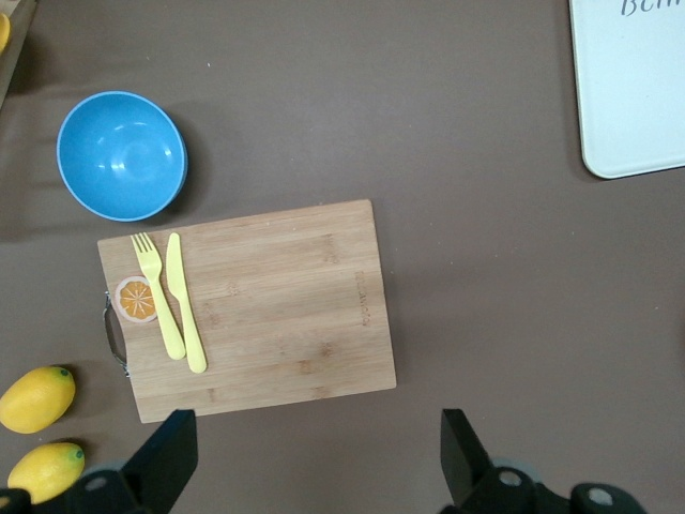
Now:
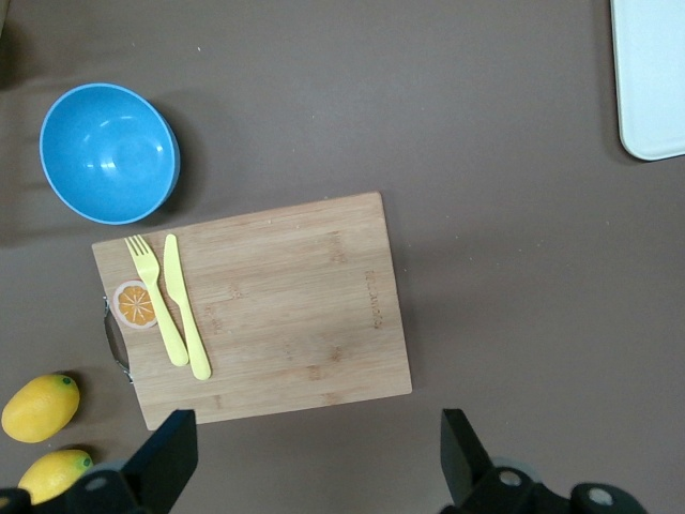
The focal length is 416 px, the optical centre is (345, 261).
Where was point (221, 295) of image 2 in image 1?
[219, 291]
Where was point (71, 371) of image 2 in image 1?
[68, 364]
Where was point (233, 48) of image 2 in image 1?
[240, 66]
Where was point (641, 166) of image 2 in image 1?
[601, 183]
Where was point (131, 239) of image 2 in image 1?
[136, 236]
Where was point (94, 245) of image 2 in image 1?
[100, 242]
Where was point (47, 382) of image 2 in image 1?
[45, 373]
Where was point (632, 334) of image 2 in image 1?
[595, 335]
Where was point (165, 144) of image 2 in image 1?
[174, 149]
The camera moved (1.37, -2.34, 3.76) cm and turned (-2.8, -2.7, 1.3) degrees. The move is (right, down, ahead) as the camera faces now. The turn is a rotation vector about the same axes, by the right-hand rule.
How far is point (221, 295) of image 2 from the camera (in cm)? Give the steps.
In image 1: (219, 291)
Lens distortion: small
Without the rotation = (219, 291) rotated by (2.8, 2.7, -1.3) degrees = (241, 273)
Disparity in y = 273 - 295 = -22 px
Pixels from centre = 273 - 261 = 12 px
Depth = (focal length · move down - pixels from centre · move ahead) / disparity = (416 · (-2.34) - 12 · 3.76) / (-22) = (-973.44 - 45.12) / (-22) = -1018.56 / (-22) = 46.3 cm
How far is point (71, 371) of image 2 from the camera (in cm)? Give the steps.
In image 1: (68, 364)
Lens distortion: small
Without the rotation = (68, 364) rotated by (2.8, 2.7, -1.3) degrees = (100, 346)
Disparity in x = 100 - 71 = 29 px
Pixels from centre = 100 - 345 = -245 px
Depth = (focal length · move right - pixels from centre · move ahead) / disparity = (416 · 1.37 - (-245) · 3.76) / 29 = (569.92 - (-921.2)) / 29 = 1491.12 / 29 = 51.4 cm
